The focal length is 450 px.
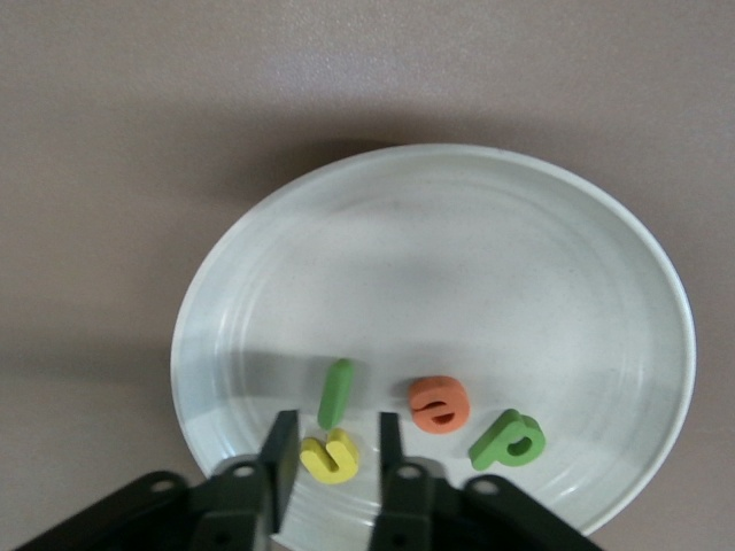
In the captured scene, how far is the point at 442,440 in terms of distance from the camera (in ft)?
0.67

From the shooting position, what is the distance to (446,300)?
0.18m

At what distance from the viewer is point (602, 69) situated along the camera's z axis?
0.15m

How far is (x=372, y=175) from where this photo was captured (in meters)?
0.15

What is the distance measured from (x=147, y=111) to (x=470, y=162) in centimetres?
11.7

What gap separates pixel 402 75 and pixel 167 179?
0.314 feet

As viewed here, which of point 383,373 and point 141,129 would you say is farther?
point 383,373

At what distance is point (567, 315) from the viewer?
0.18 meters

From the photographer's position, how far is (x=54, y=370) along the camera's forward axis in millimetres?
202

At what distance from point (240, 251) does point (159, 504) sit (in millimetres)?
83

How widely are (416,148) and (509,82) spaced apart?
45 mm

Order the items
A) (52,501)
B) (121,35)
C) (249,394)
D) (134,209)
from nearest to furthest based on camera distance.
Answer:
(121,35)
(134,209)
(249,394)
(52,501)

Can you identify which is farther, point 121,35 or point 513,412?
point 513,412

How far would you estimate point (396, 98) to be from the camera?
0.16 m

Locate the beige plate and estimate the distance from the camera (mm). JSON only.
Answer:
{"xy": [458, 208], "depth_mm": 163}

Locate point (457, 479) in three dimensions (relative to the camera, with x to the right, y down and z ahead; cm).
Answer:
(4.2, 9.7, 21.2)

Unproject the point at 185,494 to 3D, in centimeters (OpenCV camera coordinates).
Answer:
(-4.6, 5.4, 11.0)

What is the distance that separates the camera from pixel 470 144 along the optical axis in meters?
0.16
